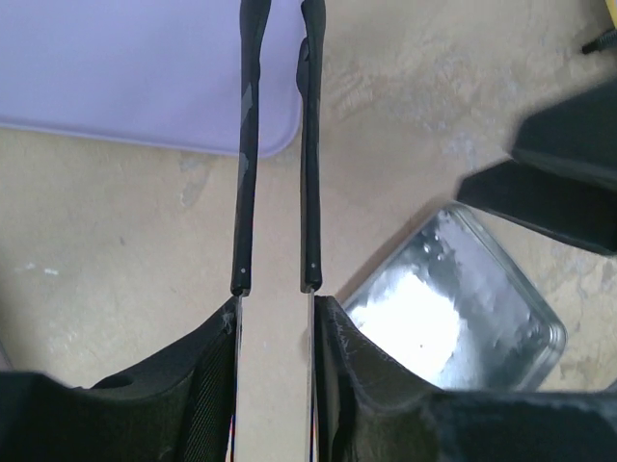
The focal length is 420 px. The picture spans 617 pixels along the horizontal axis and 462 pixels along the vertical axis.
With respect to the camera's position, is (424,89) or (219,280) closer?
(219,280)

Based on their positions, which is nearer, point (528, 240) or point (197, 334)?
point (197, 334)

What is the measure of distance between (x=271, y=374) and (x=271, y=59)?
0.832 feet

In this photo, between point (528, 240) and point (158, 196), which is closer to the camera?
point (158, 196)

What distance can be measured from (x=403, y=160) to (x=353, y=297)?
0.413 ft

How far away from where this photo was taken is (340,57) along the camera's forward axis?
0.35 metres

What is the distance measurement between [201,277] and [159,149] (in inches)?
4.05

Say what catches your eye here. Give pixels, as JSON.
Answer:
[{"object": "black tweezers", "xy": [246, 144]}]

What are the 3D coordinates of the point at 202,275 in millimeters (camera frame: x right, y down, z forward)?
(-82, 35, 321)

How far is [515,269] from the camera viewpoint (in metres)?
0.37

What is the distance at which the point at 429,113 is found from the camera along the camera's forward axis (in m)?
0.36

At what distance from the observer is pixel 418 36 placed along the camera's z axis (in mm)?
363

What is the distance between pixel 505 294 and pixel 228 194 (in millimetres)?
261

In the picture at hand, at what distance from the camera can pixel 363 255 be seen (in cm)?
35.0

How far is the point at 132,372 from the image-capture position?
80mm

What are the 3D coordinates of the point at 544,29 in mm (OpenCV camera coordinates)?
(223, -191, 390)

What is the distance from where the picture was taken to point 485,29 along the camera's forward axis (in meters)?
0.38

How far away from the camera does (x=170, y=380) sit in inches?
2.91
